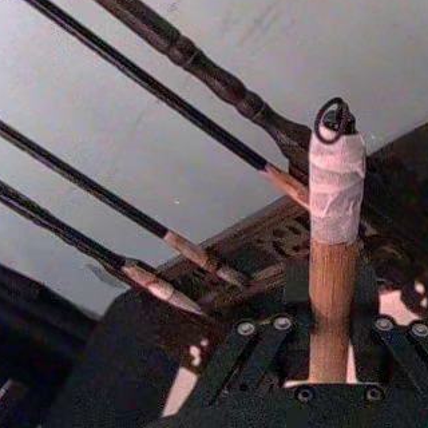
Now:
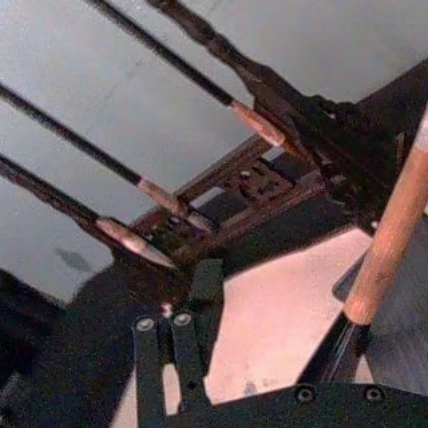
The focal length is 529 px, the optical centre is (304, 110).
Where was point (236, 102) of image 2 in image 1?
[269, 165]
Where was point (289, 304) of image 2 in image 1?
hidden
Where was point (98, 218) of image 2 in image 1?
[123, 264]
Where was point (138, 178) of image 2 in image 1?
[164, 231]
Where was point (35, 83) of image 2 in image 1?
[63, 108]
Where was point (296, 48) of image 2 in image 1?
[334, 80]
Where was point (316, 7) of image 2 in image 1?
[356, 38]
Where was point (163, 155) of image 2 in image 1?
[194, 181]
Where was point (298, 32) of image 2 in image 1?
[337, 63]
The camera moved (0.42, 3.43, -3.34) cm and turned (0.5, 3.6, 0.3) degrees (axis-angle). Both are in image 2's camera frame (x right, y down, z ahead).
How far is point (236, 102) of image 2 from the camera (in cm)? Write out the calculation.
Same point in image 1: (269, 165)
Lens distortion: small
With the camera's turn undone = (269, 165) rotated by (-0.5, -3.6, -0.3) degrees = (236, 170)
Disparity in y = 170 - 102 = 68 px
Pixels from centre = 170 - 110 = 60 px
Depth = (focal length * move down - pixels from centre * move ahead) / disparity = (529 * 3.43 - 60 * (-3.34)) / 68 = (1814.47 - (-200.4)) / 68 = 2014.87 / 68 = 29.6 cm
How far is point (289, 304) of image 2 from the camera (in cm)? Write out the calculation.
Same point in image 1: hidden, so can't triangulate
Estimated depth ≈ 38.0 cm
